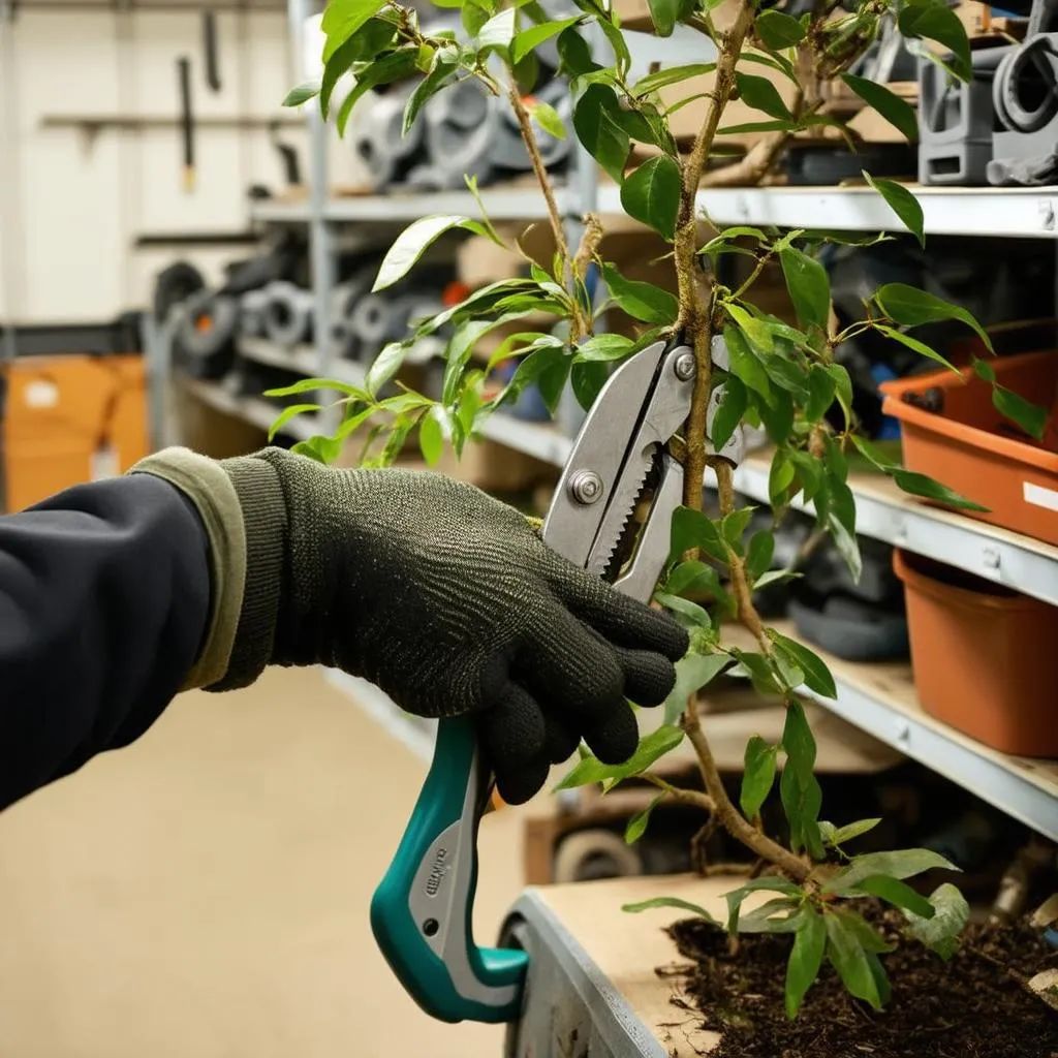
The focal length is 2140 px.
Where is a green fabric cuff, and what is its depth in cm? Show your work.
Pixel: (221, 549)
Opposite edges: (193, 452), (223, 676)
Apparent size = √((223 − 193)² + (676 − 452)²) = 226 px
Real size ≈ 9.1 cm
Depth = focal length × real size / apparent size = 2140 × 9.1 / 226 = 86.2 cm
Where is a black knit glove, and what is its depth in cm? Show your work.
Pixel: (444, 610)
Opposite edges: (224, 466), (656, 703)
Apparent size = √((656 − 224)² + (703 − 466)²) = 493 px
Real size ≈ 20.4 cm
Depth = focal length × real size / apparent size = 2140 × 20.4 / 493 = 88.6 cm
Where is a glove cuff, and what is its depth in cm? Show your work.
Pixel: (258, 568)
Opposite edges: (248, 685), (262, 460)
Apparent size = √((262 − 248)² + (685 − 460)²) = 225 px
Real size ≈ 9.2 cm
Depth = focal length × real size / apparent size = 2140 × 9.2 / 225 = 87.5 cm
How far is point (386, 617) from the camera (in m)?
0.887
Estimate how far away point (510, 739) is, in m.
0.888
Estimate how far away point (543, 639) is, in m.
0.883
